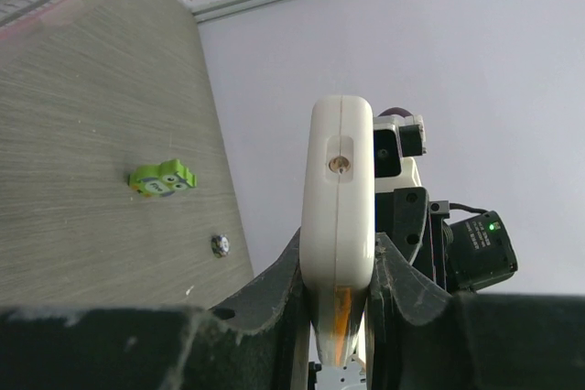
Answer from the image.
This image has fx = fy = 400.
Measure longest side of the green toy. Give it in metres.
0.076
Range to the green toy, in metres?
0.491
